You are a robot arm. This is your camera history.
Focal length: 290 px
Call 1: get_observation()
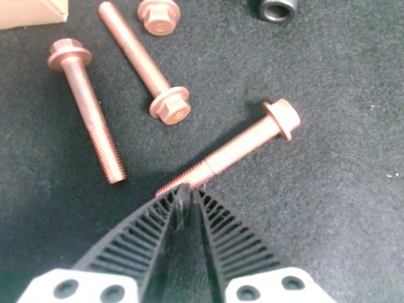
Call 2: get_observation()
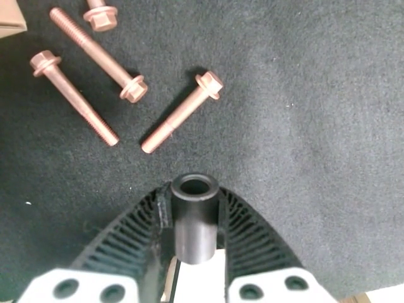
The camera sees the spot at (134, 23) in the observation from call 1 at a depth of 6.4 inches.
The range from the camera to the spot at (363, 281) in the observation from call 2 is 10.0 inches.
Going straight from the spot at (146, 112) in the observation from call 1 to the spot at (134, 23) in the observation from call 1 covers 2.1 inches.
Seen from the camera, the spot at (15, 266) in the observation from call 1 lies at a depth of 5.8 inches.
